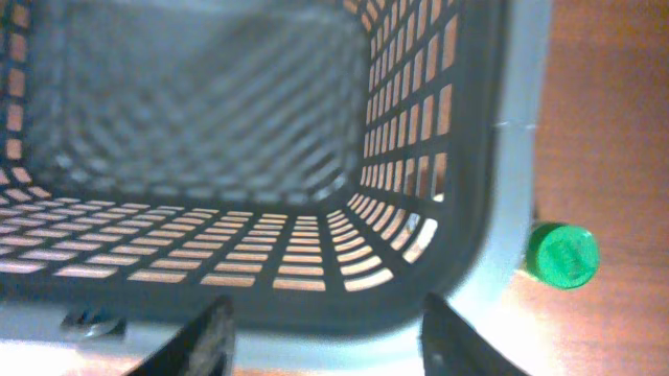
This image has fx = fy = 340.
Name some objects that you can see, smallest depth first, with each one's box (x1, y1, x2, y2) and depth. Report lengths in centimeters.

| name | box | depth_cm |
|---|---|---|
| green bottle cap | [526, 224, 600, 289] | 33.9 |
| black plastic basket | [0, 0, 549, 367] | 38.2 |

